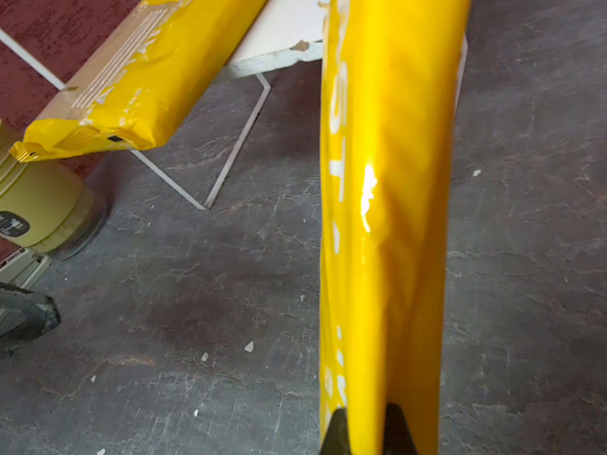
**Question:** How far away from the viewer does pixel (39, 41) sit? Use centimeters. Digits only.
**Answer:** 70.2

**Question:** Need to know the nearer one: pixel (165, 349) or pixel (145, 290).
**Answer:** pixel (165, 349)

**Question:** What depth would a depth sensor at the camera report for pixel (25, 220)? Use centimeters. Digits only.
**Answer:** 53.3

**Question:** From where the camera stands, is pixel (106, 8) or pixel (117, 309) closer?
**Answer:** pixel (117, 309)

